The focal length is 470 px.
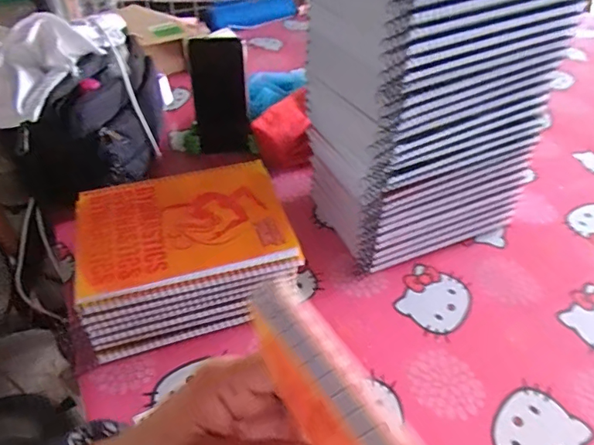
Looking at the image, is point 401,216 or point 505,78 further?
point 401,216

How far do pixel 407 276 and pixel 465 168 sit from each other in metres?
0.13

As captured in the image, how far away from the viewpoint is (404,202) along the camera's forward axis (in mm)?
478

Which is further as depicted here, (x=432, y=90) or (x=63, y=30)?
(x=63, y=30)

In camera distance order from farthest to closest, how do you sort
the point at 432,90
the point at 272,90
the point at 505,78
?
1. the point at 272,90
2. the point at 505,78
3. the point at 432,90

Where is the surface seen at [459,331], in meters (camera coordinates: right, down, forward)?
(0.162, 0.109, 0.480)

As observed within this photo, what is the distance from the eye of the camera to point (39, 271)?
0.68 m

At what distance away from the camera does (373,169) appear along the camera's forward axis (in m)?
0.42

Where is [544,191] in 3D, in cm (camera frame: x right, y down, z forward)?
(32.6, -4.0, 63.5)

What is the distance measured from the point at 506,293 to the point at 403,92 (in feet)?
0.86

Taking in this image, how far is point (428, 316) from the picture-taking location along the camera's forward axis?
49.1 cm

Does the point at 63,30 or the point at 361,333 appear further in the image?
the point at 63,30

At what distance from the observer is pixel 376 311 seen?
495 millimetres

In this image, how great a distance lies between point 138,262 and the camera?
42.6cm

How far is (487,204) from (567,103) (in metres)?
0.40

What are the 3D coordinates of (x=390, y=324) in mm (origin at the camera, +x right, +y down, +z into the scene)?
(95, 103, 486)

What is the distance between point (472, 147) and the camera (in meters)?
0.47

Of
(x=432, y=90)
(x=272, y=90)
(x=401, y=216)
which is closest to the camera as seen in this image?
(x=432, y=90)

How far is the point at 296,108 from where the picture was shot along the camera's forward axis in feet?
2.26

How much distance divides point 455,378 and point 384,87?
0.27 meters

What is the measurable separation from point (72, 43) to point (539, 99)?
508mm

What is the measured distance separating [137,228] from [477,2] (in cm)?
35.3

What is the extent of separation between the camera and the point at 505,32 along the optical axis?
1.315 ft
